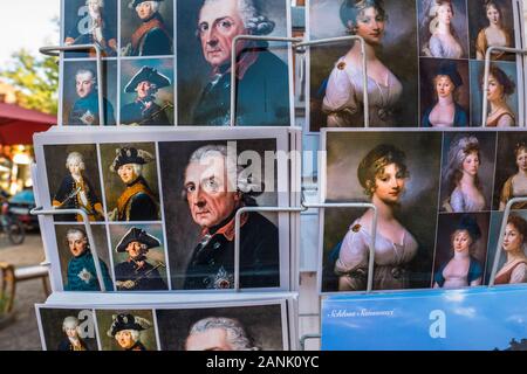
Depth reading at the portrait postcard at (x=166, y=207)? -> ~29.6 centimeters
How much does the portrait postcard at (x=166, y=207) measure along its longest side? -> ~14.3 centimeters
